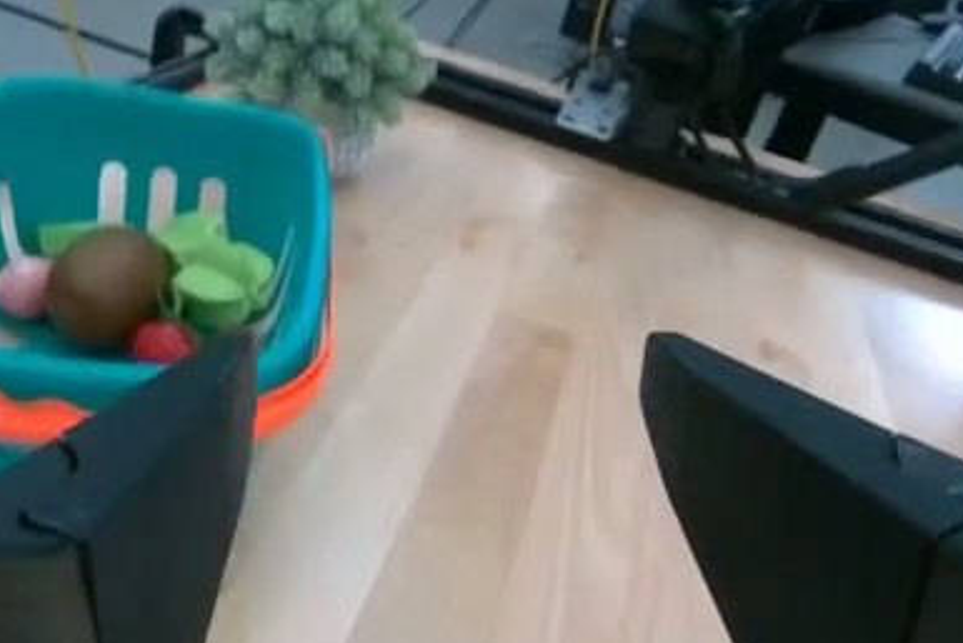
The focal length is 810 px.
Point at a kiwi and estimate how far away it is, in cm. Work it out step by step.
Location: (113, 268)
Opposite edges: (61, 332), (152, 241)
Size in pixels = sqrt((152 - 61)^2 + (332 - 241)^2) = 129 px
True size ≈ 5.6 cm
Distance = focal length * true size / size in pixels = 810 * 5.6 / 129 = 35.2 cm
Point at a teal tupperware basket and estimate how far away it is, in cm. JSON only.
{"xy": [63, 148], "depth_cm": 41.9}
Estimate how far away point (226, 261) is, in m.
0.396
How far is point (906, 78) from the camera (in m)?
0.932
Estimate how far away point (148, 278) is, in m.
0.372
